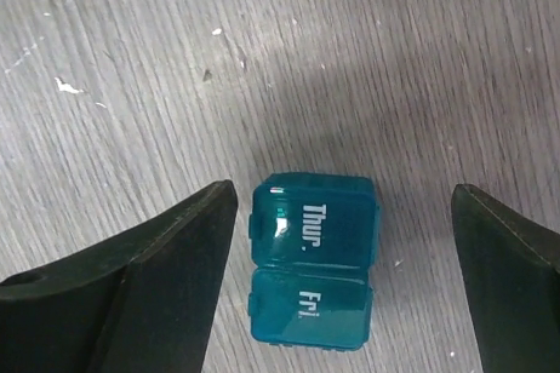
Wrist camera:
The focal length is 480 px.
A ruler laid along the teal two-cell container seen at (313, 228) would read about 5.8 cm.
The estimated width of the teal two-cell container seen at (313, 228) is 3.8 cm.
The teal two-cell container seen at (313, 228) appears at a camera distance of 14.8 cm.
